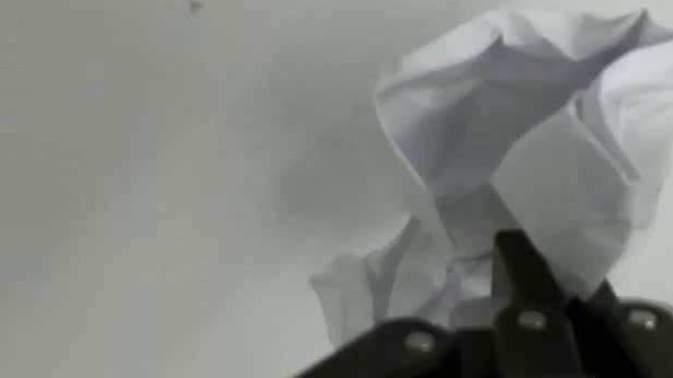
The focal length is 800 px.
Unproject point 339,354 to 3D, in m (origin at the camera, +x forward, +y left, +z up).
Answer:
(0.117, 0.000, -0.024)

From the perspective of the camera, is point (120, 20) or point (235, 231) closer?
point (120, 20)

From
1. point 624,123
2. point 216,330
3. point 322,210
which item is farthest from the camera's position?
point 216,330

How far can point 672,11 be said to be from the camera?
0.706 ft

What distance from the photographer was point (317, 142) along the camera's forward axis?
22.4 centimetres

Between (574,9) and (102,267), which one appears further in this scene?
(102,267)

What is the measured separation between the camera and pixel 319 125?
220 mm

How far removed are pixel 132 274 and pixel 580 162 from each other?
14.6cm

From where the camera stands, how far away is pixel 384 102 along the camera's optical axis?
0.530 feet

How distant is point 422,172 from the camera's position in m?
0.167

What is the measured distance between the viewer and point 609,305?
131mm

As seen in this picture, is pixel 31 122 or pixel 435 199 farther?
pixel 31 122

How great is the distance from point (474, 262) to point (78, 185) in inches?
4.35

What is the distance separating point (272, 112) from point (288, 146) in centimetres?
1.2

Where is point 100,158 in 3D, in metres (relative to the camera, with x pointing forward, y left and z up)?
(0.214, 0.061, 0.008)

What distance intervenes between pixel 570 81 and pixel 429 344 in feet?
0.222

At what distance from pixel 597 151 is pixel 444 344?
48 mm

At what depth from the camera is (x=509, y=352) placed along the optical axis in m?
0.116

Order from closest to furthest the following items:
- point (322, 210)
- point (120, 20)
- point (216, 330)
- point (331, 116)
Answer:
point (120, 20), point (331, 116), point (322, 210), point (216, 330)

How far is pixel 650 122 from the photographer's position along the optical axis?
146 millimetres

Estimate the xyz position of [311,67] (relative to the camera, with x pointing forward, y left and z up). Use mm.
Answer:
(209, 6, 31)

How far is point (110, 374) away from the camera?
26.7 centimetres

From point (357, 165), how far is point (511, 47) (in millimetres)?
83
